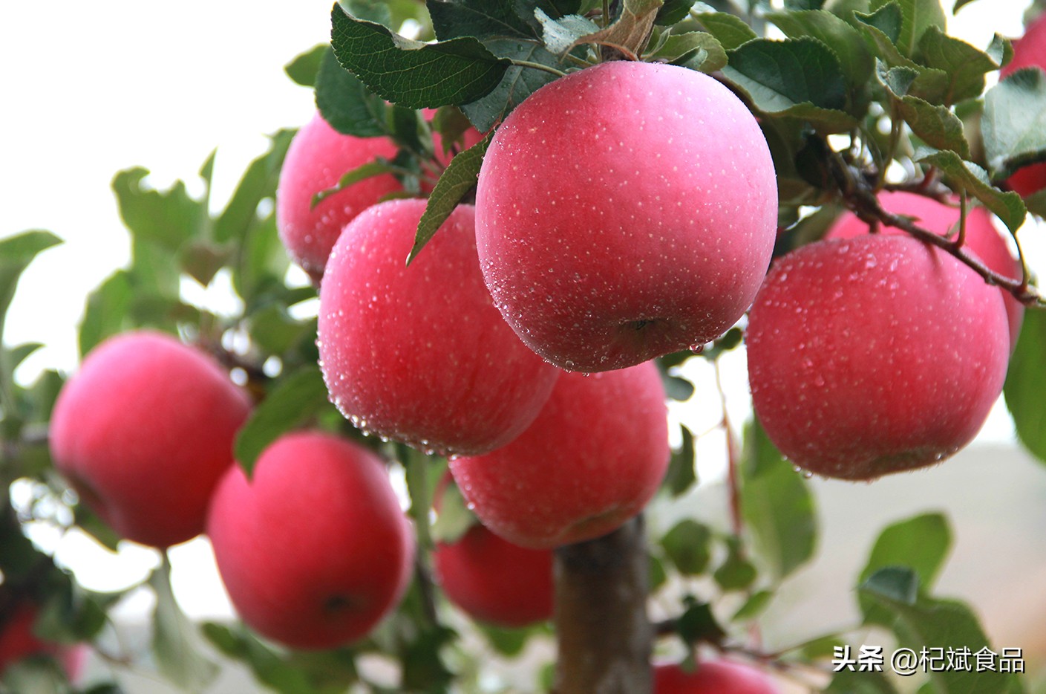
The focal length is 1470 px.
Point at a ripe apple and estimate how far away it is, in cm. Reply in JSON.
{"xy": [624, 214], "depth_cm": 35.1}
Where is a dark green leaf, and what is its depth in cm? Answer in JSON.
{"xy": [414, 65], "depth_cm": 37.6}
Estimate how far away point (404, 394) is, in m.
0.42
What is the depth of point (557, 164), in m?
0.36
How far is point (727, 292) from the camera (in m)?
0.36
